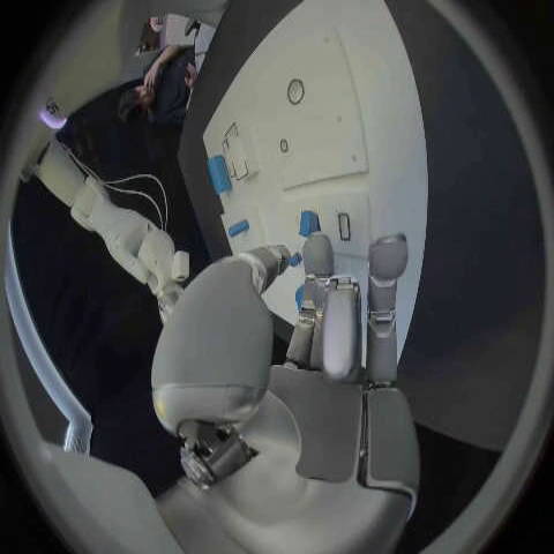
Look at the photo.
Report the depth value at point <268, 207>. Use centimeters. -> ~23.1 cm
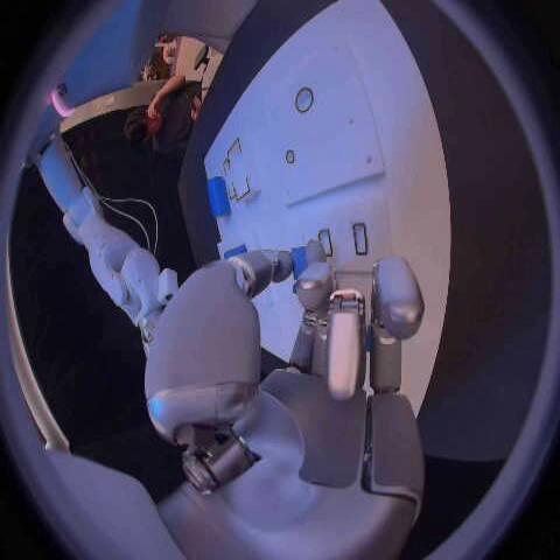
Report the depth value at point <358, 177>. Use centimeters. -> ~11.4 cm
